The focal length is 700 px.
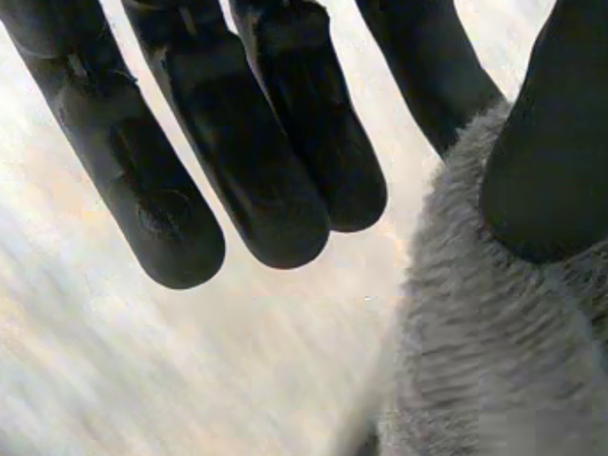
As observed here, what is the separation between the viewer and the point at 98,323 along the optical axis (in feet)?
1.652

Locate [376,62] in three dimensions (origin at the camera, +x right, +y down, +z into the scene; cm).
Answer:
(5.3, -11.9, 51.0)

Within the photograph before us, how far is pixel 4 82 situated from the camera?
0.503 metres

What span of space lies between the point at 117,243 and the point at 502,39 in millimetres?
316

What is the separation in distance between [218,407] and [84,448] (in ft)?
0.324

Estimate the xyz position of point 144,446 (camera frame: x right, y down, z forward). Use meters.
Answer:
(-0.114, 0.158, 0.504)

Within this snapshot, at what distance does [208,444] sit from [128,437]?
0.186ft

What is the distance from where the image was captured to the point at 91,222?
1.652 feet

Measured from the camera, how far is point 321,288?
1.666 ft

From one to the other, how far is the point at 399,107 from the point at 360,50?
0.049m

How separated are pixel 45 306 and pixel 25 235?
0.051 meters

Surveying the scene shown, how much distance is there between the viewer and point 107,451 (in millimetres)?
502

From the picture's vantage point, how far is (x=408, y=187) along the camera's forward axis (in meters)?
0.510

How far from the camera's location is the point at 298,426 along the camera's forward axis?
507 millimetres

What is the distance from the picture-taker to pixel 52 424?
0.501m

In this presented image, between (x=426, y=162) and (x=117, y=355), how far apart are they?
0.262 meters

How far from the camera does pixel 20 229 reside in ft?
1.650

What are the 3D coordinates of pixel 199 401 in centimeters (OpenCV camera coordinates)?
(-7.5, 12.6, 50.5)
